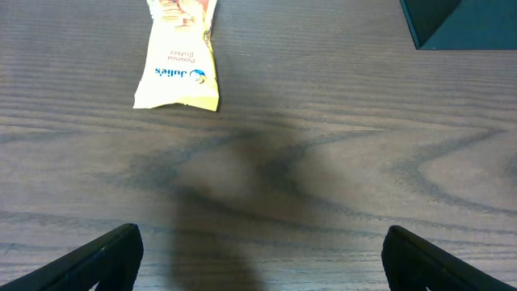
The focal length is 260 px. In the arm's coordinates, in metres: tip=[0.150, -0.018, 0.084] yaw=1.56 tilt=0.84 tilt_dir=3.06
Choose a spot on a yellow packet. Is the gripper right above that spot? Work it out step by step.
Yellow packet: pixel (178, 81)
Going straight down, the gripper lands at: (248, 244)
Gap right in the image ≈ -0.058 m
Gap up in the image ≈ 0.119 m
Image right, in the arm's axes = (cos(yaw), sin(yaw)) = (cos(1.56), sin(1.56)) = (0.011, 1.000)
Image up, in the arm's axes = (-sin(yaw), cos(yaw)) = (-1.000, 0.011)
Move = gap right × image right + gap up × image up = -0.058 × (0.011, 1.000) + 0.119 × (-1.000, 0.011) = (-0.120, -0.057) m
Goal = tip + move = (0.150, -0.018) + (-0.120, -0.057) = (0.030, -0.075) m
Length of the move = √((-0.120)² + (-0.057)²) = 0.133 m
Lined up (within 0.02 m)? 0.133 ≥ 0.02, so no
